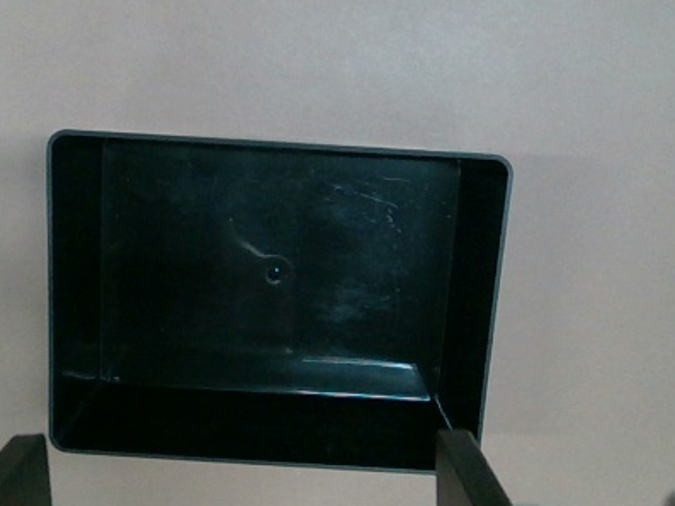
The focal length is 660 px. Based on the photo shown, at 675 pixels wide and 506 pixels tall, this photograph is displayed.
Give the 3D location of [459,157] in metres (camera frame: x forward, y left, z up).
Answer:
(0.493, -0.090, 0.072)

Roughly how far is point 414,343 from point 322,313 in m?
0.085

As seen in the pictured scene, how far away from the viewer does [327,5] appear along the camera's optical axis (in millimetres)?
518

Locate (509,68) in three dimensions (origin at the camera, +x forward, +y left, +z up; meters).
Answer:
(0.537, -0.139, 0.151)

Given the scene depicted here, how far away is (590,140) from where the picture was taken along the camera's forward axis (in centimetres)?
55.4

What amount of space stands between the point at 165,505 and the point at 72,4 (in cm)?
45.2

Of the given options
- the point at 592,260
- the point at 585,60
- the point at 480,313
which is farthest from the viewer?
the point at 592,260

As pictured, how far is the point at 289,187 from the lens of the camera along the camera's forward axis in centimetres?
55.0

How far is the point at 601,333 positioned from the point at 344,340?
0.732 feet

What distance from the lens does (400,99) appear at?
0.539 m

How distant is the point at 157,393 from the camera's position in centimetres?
57.4

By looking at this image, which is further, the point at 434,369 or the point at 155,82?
the point at 434,369

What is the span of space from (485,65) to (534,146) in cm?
8.0

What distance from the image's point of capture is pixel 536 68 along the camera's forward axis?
0.538 metres

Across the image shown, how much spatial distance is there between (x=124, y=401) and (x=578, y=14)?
0.492m

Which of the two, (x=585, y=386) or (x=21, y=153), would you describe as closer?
(x=21, y=153)

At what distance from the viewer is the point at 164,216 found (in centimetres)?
55.1

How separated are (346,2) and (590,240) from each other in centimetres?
28.7

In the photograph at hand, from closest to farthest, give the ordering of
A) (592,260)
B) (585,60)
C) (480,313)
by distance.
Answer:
(480,313) < (585,60) < (592,260)

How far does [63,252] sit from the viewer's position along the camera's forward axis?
48.0 centimetres

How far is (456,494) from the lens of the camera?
137mm

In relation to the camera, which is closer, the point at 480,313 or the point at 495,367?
the point at 480,313

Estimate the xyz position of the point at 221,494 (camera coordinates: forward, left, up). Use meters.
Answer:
(0.614, 0.107, -0.222)
